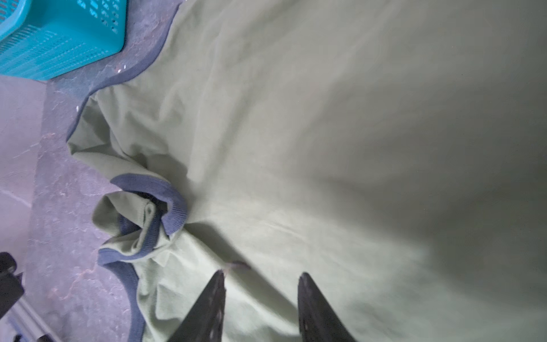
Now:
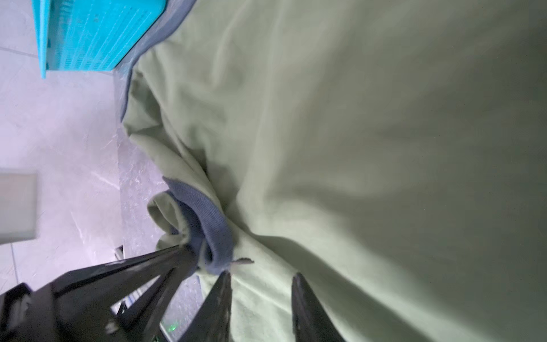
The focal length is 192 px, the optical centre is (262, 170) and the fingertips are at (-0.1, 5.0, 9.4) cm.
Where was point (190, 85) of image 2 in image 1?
[140, 117]
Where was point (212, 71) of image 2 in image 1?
[159, 110]
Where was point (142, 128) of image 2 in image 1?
[88, 147]
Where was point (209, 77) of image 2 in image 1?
[156, 114]
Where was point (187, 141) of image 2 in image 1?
[133, 157]
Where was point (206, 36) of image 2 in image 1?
[157, 87]
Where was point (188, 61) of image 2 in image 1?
[140, 101]
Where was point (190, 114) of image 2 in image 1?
[137, 137]
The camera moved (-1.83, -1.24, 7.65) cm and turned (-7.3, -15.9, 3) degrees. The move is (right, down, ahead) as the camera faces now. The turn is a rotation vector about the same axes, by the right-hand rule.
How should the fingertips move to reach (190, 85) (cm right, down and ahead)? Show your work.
In image 1: (140, 117)
Lens distortion: small
Without the rotation = (140, 117) rotated by (7.3, 15.9, -3) degrees = (199, 103)
Disparity in y = 103 - 85 = 18 px
Pixels from centre = 103 - 170 = -67 px
Depth = (focal length * move down - pixels from centre * move ahead) / disparity = (192 * (-1.24) - (-67) * 7.65) / 18 = (-238.08 - (-512.55)) / 18 = 274.47 / 18 = 15.2 cm
Right of the camera: about -5.8 cm
Down from the camera: about -6.3 cm
From the fingertips = (right, down, depth) - fingertips = (-5.8, -6.3, 15.2) - (-0.1, 5.0, 9.4) = (-5.7, -11.3, 5.8) cm
Is that point where the fingertips would close? no
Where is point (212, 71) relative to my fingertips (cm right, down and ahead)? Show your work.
In image 1: (159, 110)
Lens distortion: small
Without the rotation = (159, 110) rotated by (7.3, 15.9, -3) degrees = (214, 94)
Disparity in y = 94 - 71 = 23 px
Pixels from centre = 94 - 170 = -76 px
Depth = (focal length * move down - pixels from centre * move ahead) / disparity = (192 * (-1.24) - (-76) * 7.65) / 23 = (-238.08 - (-581.4)) / 23 = 343.32 / 23 = 14.9 cm
Right of the camera: about -3.9 cm
Down from the camera: about -7.3 cm
From the fingertips = (right, down, depth) - fingertips = (-3.9, -7.3, 14.9) - (-0.1, 5.0, 9.4) = (-3.8, -12.3, 5.5) cm
Is that point where the fingertips would close? no
